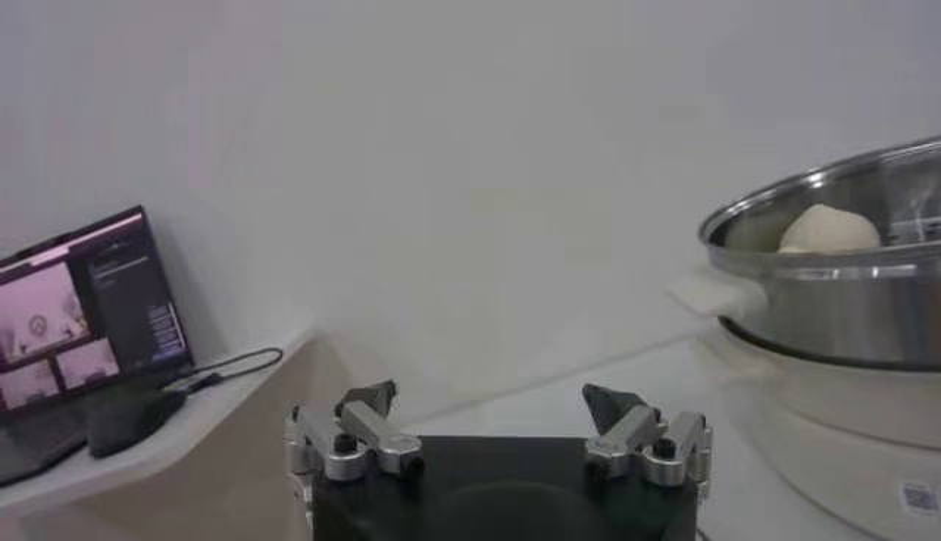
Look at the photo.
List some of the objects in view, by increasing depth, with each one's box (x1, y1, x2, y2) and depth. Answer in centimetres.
1. white electric steamer pot: [670, 138, 941, 541]; 29.7 cm
2. white steamed bun: [778, 204, 881, 253]; 42.5 cm
3. black computer mouse: [87, 391, 187, 459]; 47.0 cm
4. black laptop: [0, 207, 193, 485]; 72.6 cm

